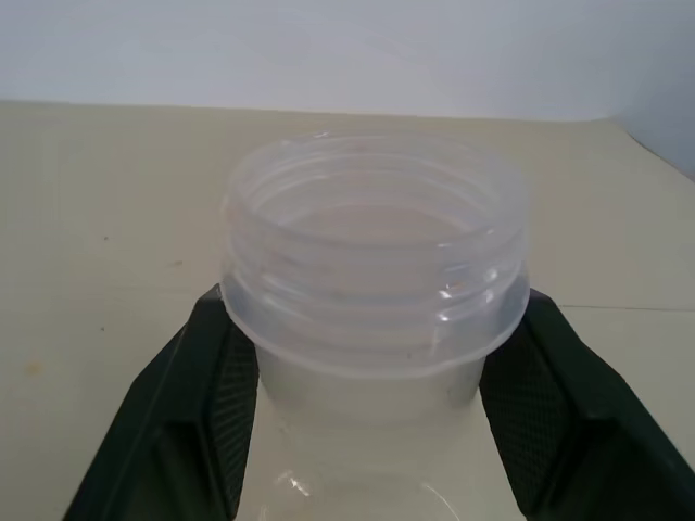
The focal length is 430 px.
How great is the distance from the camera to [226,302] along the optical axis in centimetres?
7.0

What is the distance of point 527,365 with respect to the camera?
67mm

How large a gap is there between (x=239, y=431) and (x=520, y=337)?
47 millimetres

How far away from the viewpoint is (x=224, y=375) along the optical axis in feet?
0.201

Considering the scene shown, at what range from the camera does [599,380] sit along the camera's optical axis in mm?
61

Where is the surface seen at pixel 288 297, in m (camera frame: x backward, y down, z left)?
(-0.069, 0.006, 0.009)

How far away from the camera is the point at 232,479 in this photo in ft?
0.218

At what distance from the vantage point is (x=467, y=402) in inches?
3.07

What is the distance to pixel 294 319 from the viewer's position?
0.067 m

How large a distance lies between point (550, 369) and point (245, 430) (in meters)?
0.048

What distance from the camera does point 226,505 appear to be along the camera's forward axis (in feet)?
0.216

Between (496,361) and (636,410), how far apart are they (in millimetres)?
21

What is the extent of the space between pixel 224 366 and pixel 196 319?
0.034 feet

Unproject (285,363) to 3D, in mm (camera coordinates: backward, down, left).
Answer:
(-67, 16, 9)

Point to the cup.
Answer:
[375,282]
